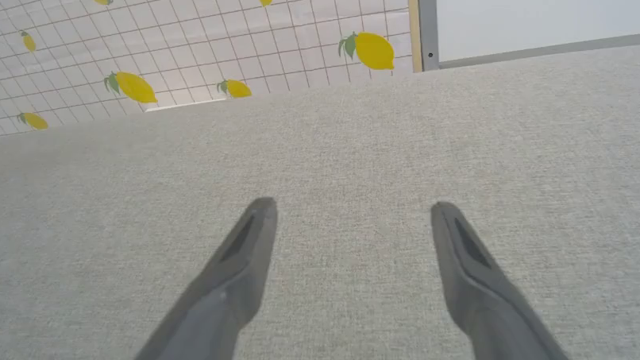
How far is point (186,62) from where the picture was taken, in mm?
~892 mm
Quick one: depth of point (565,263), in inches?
~6.7 in
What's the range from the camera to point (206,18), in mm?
~822 mm
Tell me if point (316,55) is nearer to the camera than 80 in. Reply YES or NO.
YES
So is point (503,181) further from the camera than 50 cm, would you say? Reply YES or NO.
NO
